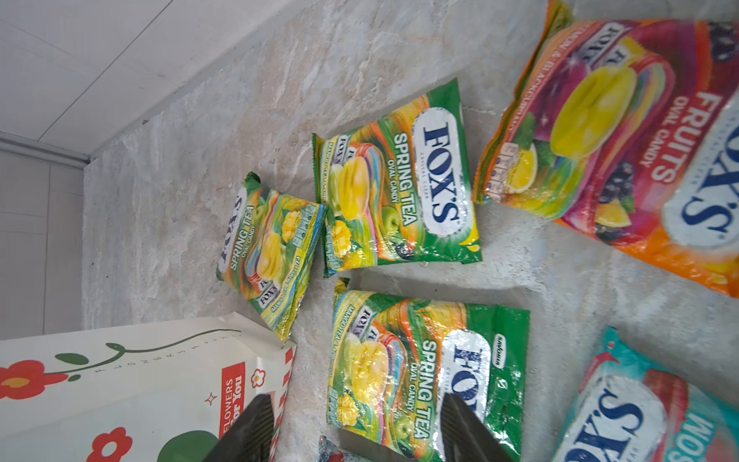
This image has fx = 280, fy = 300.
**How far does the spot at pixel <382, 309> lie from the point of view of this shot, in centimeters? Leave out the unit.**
23.5

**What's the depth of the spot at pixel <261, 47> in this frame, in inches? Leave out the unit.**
15.0

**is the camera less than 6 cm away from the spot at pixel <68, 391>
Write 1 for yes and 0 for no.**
0

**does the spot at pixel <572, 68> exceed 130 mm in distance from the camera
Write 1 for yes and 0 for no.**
1

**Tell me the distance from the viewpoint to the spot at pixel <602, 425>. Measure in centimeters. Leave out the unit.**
16.6

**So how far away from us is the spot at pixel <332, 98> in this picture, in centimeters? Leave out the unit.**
32.1

